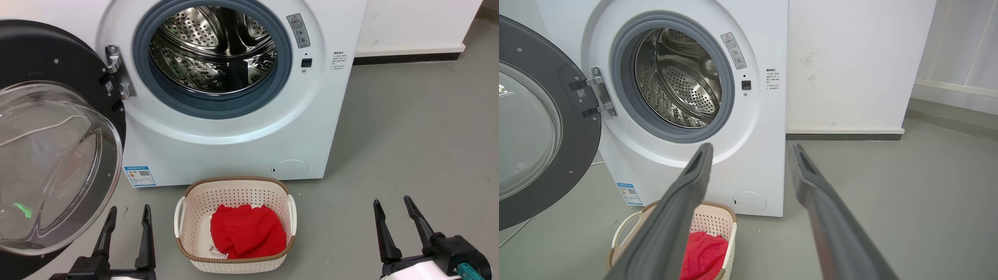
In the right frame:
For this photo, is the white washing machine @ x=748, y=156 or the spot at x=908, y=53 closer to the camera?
The white washing machine @ x=748, y=156
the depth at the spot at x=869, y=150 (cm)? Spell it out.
One hundred two centimetres
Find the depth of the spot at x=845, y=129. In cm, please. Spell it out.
One hundred nine centimetres
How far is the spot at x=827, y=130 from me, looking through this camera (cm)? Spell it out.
One hundred eleven centimetres
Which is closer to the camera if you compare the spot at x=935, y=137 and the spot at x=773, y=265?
The spot at x=773, y=265
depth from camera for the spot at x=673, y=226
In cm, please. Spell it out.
Seven centimetres
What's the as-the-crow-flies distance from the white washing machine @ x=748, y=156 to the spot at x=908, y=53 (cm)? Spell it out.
Ninety-five centimetres
